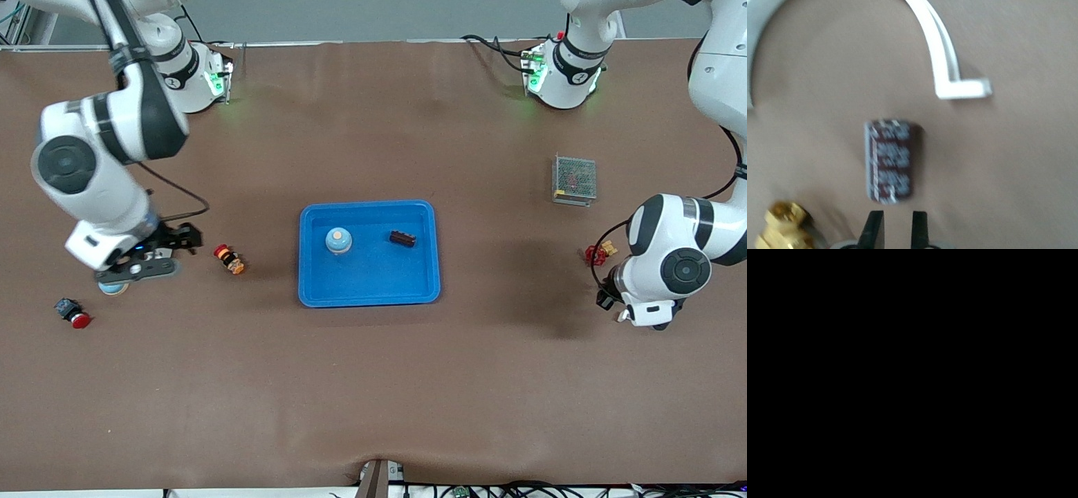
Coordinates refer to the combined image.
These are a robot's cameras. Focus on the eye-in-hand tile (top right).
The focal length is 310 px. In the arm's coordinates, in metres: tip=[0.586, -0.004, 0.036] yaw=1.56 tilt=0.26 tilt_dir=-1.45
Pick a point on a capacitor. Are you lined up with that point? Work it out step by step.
Capacitor: at (889, 161)
Going straight down, the gripper lands at: (915, 210)
Error right in the picture: about -0.008 m
Error up in the picture: about 0.039 m
Picture right, in the arm's axes = (cos(yaw), sin(yaw)) = (cos(1.56), sin(1.56)) = (0.011, 1.000)
Picture up, in the arm's axes = (-sin(yaw), cos(yaw)) = (-1.000, 0.011)
Move = error right * picture right + error up * picture up = -0.008 * (0.011, 1.000) + 0.039 * (-1.000, 0.011) = (-0.039, -0.008) m
New position = tip + move = (0.586, -0.004) + (-0.039, -0.008) = (0.547, -0.012) m
Length of the move = sqrt((-0.039)^2 + (-0.008)^2) = 0.040 m
Lined up (within 0.02 m)? 0.040 >= 0.02, so no
